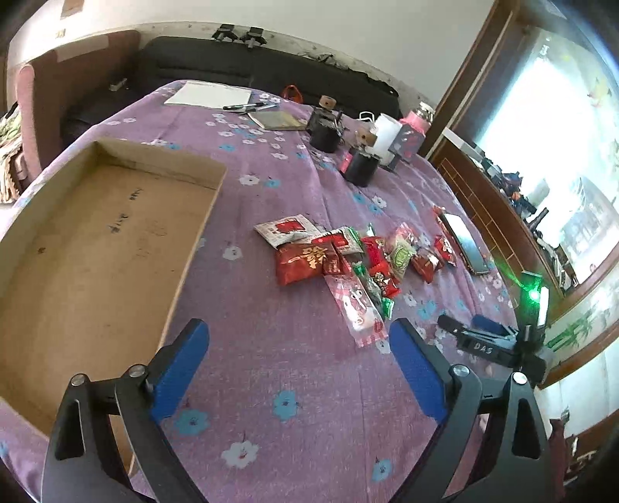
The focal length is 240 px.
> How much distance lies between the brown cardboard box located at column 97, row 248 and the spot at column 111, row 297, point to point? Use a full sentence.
The 3D distance between the brown cardboard box located at column 97, row 248 and the spot at column 111, row 297 comes to 5.7 centimetres.
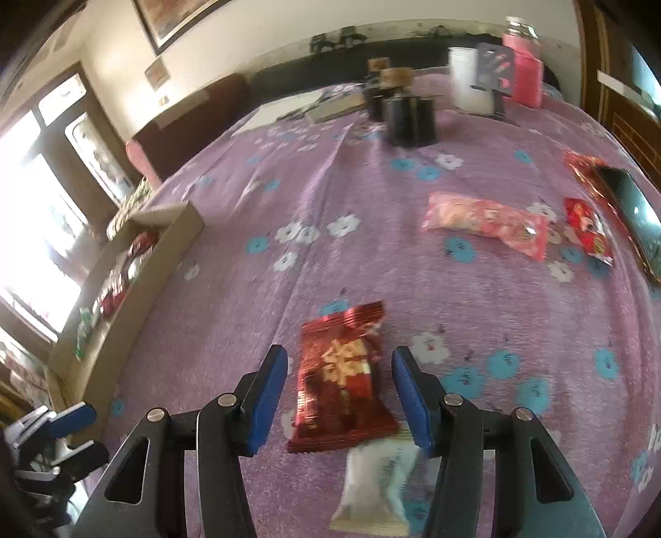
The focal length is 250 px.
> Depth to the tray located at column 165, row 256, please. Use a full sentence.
The camera is separated from the tray located at column 165, row 256 by 21.5 centimetres.
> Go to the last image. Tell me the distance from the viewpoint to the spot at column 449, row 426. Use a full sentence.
The photo places the spot at column 449, row 426 at a depth of 6.5 centimetres.
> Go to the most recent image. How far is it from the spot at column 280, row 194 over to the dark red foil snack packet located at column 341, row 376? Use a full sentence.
The distance from the spot at column 280, row 194 to the dark red foil snack packet located at column 341, row 376 is 20.3 centimetres.
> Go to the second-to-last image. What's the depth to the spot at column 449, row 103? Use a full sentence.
The depth of the spot at column 449, row 103 is 118.8 centimetres.
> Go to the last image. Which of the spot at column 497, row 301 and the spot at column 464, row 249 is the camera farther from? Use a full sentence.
Looking at the spot at column 497, row 301 and the spot at column 464, row 249, the one further back is the spot at column 464, row 249.
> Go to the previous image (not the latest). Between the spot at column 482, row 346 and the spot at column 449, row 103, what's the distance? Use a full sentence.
The estimated distance from the spot at column 449, row 103 to the spot at column 482, row 346 is 176.6 centimetres.
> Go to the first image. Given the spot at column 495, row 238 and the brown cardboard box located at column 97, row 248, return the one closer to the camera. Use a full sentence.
Comparing the spot at column 495, row 238 and the brown cardboard box located at column 97, row 248, the smaller distance from the camera belongs to the brown cardboard box located at column 97, row 248.
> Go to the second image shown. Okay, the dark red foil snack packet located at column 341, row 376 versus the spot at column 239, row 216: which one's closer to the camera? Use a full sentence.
Of the dark red foil snack packet located at column 341, row 376 and the spot at column 239, row 216, the camera is closer to the dark red foil snack packet located at column 341, row 376.
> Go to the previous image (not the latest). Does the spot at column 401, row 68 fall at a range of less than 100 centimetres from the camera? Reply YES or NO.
NO
